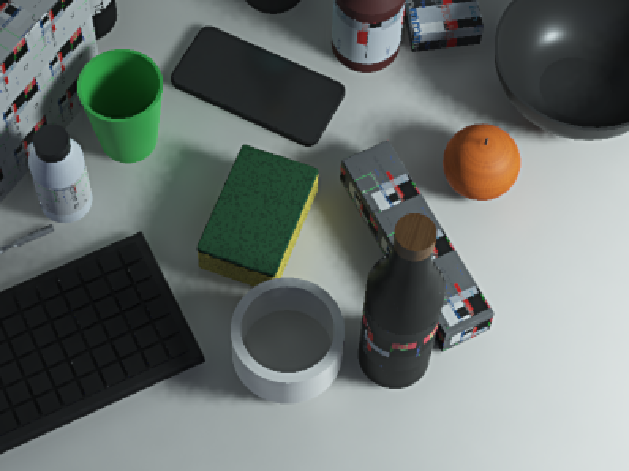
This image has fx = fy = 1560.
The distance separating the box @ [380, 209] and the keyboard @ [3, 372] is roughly 0.34 m.
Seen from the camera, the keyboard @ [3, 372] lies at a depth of 1.28 m.
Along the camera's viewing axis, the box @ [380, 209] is 1.33 m out.
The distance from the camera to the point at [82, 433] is 1.27 m.
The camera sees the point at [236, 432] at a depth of 1.28 m.
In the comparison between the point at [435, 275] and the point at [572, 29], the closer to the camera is the point at [435, 275].
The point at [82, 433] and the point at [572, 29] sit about 0.58 m from each other.
